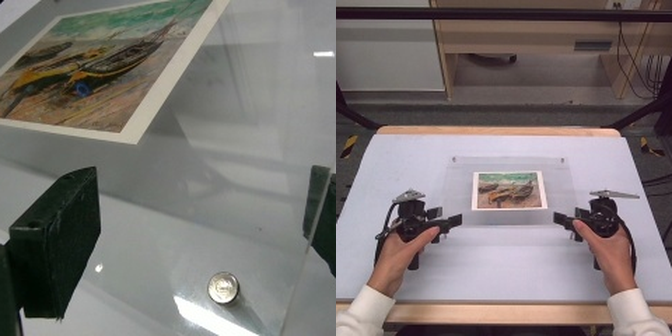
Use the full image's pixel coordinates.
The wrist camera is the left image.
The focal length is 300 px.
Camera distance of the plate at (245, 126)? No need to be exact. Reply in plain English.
17 cm or so.
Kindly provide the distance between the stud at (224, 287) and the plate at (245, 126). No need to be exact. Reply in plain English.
About 9 cm apart.
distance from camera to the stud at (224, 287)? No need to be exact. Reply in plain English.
Its depth is about 13 cm.
